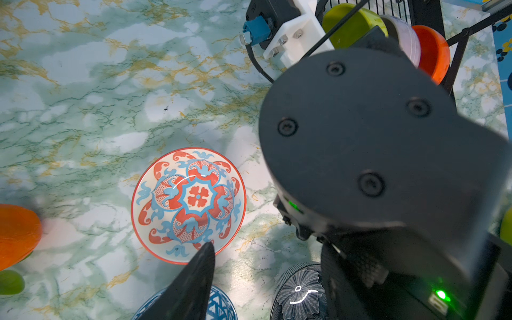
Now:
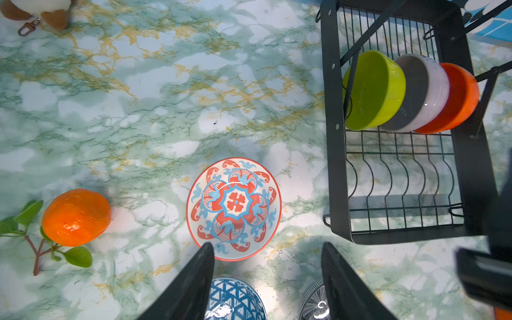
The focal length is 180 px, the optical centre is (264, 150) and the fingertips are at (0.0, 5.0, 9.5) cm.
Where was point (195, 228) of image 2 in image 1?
[145, 233]
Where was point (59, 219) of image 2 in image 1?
out of view
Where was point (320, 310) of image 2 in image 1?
[297, 295]
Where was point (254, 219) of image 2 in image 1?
[219, 213]
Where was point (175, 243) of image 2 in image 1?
[131, 250]
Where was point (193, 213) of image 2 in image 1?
[141, 217]
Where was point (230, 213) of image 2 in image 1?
[192, 209]
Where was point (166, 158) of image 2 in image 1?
[108, 155]
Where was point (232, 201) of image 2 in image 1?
[193, 196]
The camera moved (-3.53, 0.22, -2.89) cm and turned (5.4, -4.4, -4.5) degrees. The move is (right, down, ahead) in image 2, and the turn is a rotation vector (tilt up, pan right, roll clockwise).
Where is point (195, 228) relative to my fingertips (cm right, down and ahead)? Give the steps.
Match in image 1: (145, 233)
Lens distortion: small
Without the rotation = (145, 233) rotated by (-5.4, 4.4, 4.5) degrees = (152, 241)
Disparity in x = 152 - 195 = -43 px
Pixels from centre = 152 - 264 = -112 px
Depth = (focal length × move right - pixels from centre × move ahead) / disparity = (180 × (-3.53) - (-112) × (-2.89)) / (-43) = (-635.4 - 323.68) / (-43) = -959.08 / (-43) = 22.3 cm
Right of the camera ≈ -8.6 cm
Down from the camera ≈ 9.0 cm
Offset = (right, down, depth) - fingertips = (-8.6, 9.0, 22.3) - (0.0, 5.0, 9.5) = (-8.6, 4.0, 12.8) cm
Would the fingertips close on that exact spot? no
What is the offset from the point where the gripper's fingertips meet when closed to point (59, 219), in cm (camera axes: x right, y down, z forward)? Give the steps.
Match in image 1: out of view, so can't triangulate
Estimated depth ≈ 19.9 cm
Right of the camera ≈ -22.7 cm
Down from the camera ≈ 7.2 cm
Offset = (right, down, depth) - fingertips = (-22.7, 7.2, 19.9) - (0.0, 5.0, 9.5) = (-22.7, 2.2, 10.4) cm
Would the fingertips close on that exact spot? no
